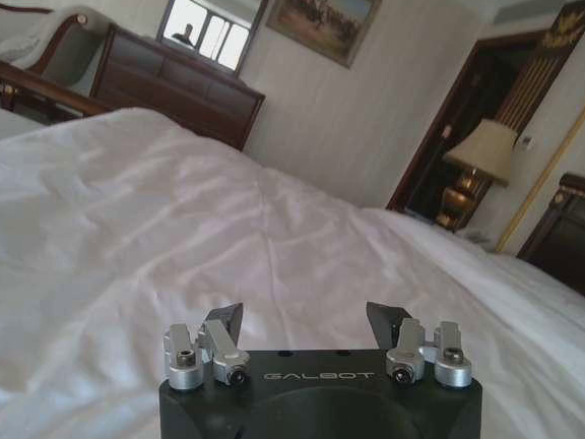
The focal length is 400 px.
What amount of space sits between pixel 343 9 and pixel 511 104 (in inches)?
59.59

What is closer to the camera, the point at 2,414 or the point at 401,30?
the point at 2,414

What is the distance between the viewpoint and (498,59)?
3.419 meters

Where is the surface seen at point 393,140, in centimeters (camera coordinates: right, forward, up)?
(93.3, 373.1, 72.6)

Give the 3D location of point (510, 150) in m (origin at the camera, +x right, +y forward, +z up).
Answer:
(1.312, 2.431, 0.412)

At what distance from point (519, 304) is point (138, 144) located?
1079 millimetres

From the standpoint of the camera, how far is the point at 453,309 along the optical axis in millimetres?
905

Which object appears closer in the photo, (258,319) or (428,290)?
(258,319)

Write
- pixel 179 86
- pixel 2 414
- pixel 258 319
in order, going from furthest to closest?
1. pixel 179 86
2. pixel 258 319
3. pixel 2 414

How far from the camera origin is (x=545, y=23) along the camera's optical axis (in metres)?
2.810

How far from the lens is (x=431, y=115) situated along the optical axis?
3.711m

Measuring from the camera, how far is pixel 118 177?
70.0cm

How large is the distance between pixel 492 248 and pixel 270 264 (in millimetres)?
2078

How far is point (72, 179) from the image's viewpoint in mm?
582

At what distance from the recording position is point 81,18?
7.874 ft

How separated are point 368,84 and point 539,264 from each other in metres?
2.092

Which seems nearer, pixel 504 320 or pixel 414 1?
pixel 504 320

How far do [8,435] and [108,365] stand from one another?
81 mm

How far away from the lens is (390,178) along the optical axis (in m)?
3.844

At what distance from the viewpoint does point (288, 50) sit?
3.335 metres

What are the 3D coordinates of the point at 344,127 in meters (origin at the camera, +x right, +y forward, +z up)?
(0.468, 3.618, 0.823)

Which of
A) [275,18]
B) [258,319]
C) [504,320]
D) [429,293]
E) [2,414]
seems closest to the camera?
[2,414]

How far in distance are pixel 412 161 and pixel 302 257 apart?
3250 mm
